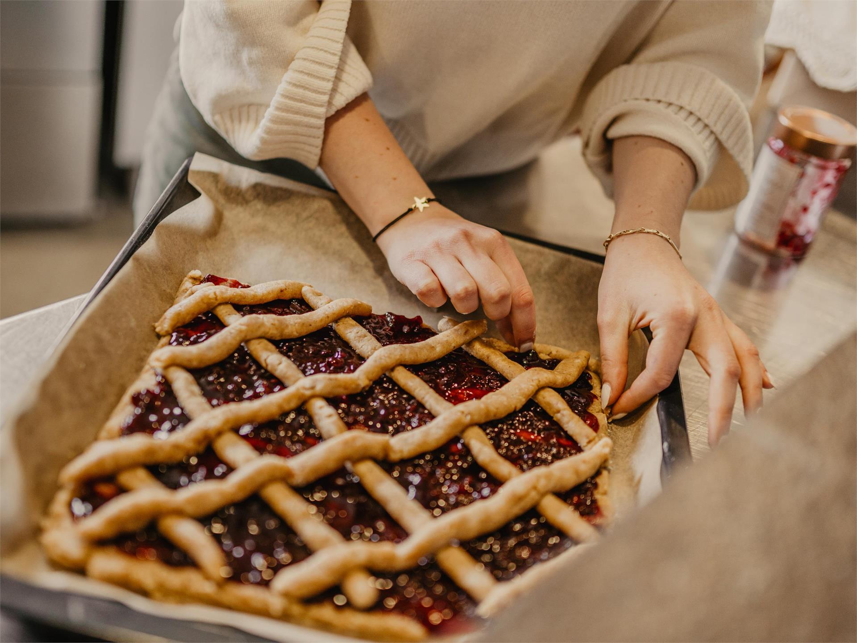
Ignore everything else; how wide is the ribbed sweater cuff near <675, 123>?
(A) 147 millimetres
(B) 74 millimetres
-> (A) 147 millimetres
Of the black cord bracelet near <414, 206> and the pastry lattice strip near <364, 470>, which lies nearer to the camera?
(A) the black cord bracelet
(B) the pastry lattice strip
-> (B) the pastry lattice strip
